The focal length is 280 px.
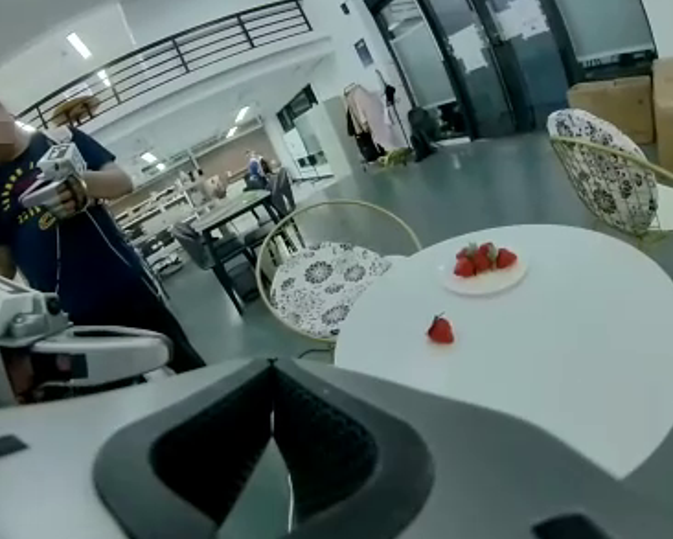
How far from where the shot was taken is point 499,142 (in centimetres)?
324.8

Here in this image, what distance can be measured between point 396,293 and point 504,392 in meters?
0.25

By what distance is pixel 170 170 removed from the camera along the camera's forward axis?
404.7cm

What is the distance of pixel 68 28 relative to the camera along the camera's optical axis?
214.1 centimetres

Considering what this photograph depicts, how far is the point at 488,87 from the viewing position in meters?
3.03

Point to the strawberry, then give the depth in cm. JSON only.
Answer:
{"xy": [442, 328], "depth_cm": 36.6}

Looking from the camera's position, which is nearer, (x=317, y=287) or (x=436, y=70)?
(x=317, y=287)

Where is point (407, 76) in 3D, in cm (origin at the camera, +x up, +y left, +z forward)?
(302.2, -125.4, 386.3)

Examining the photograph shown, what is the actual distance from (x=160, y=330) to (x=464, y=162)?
352.5cm

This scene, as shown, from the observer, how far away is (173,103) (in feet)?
11.35

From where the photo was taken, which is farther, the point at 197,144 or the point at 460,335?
the point at 197,144

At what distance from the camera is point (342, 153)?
15.732 ft

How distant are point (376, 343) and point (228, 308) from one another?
209.9 centimetres

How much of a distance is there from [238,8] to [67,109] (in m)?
3.44

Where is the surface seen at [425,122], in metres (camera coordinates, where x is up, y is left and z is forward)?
(2.197, -1.440, 3.919)

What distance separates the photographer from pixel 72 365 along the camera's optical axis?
0.15 m

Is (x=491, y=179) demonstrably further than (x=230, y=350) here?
Yes

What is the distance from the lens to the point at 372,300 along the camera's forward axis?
1.671 ft
